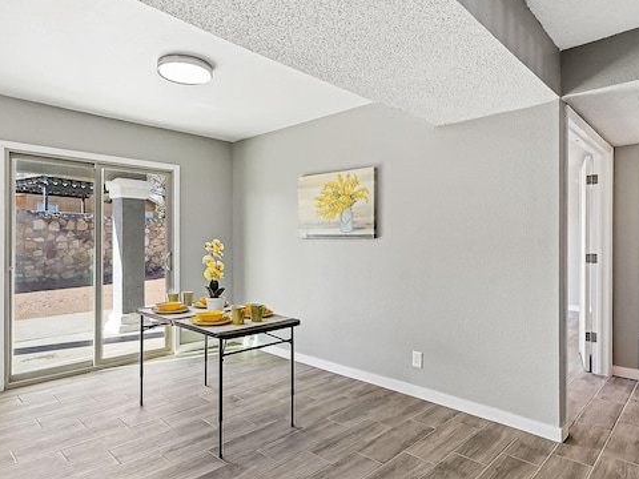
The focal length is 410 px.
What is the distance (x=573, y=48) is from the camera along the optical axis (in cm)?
256

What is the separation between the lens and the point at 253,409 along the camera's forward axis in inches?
120

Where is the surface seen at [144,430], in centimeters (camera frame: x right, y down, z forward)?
(-115, 125, 269)

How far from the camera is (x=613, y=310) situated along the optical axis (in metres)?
3.94

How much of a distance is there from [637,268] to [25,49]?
5107 millimetres

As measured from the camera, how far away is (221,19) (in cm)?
167

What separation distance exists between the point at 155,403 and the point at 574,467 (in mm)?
2757

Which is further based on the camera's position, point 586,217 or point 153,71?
point 586,217

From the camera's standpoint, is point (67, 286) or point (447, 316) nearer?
point (447, 316)

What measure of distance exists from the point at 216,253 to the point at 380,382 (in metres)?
1.84

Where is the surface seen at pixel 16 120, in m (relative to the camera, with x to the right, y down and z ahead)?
(-2.57, -1.01, 3.41)

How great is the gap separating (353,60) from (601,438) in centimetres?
275

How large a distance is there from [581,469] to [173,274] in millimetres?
3825

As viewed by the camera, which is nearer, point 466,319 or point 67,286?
point 466,319

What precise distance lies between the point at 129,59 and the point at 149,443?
2465 millimetres

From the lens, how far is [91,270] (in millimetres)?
3903

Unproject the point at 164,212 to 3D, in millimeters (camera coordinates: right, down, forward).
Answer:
(-1706, -301, 4481)

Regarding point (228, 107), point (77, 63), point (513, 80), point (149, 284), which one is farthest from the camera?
point (149, 284)

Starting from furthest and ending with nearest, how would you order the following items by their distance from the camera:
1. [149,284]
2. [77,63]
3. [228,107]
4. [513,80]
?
[149,284] > [228,107] > [77,63] > [513,80]

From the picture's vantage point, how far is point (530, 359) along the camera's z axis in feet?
9.08

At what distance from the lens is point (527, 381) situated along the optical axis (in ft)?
9.11

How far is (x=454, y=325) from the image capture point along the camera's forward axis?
3.14 m

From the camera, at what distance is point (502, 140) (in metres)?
2.88
